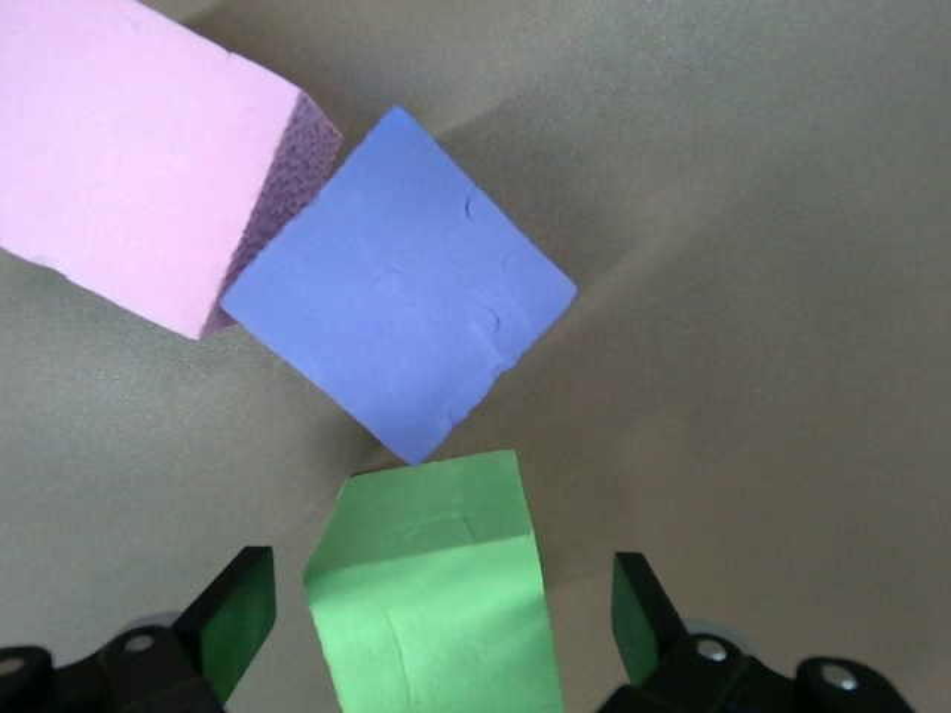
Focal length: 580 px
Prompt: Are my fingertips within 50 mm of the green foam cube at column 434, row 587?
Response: yes

